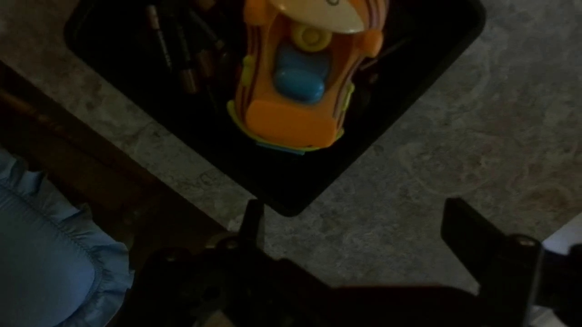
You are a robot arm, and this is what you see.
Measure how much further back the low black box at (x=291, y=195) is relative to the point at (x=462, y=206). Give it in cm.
Approximately 10.0 cm.

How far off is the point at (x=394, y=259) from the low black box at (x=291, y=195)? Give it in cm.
Approximately 12.8 cm.

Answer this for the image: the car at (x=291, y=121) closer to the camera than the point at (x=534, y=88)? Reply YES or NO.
YES.

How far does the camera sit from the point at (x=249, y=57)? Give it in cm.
Approximately 18.0 cm.

